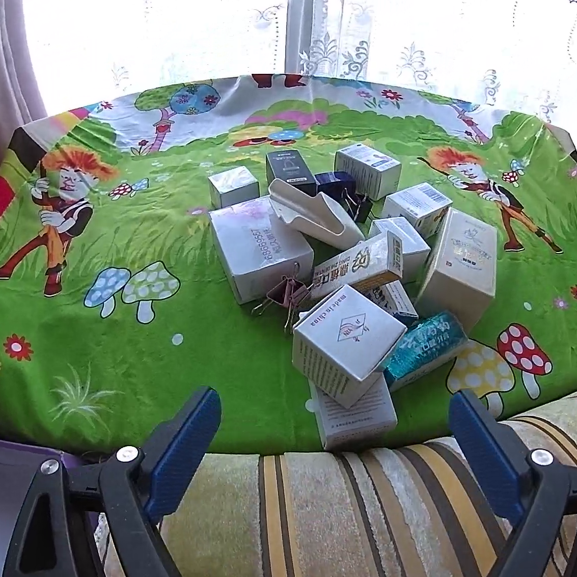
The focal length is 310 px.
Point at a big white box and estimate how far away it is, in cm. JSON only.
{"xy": [257, 247], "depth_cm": 23.4}
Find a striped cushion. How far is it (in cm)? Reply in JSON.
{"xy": [364, 520], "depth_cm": 11.5}
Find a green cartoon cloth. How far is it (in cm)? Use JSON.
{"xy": [84, 357], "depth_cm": 19.3}
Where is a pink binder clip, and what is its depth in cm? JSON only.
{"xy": [283, 291], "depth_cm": 22.3}
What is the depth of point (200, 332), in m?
0.222
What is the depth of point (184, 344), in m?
0.214
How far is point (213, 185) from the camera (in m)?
0.285
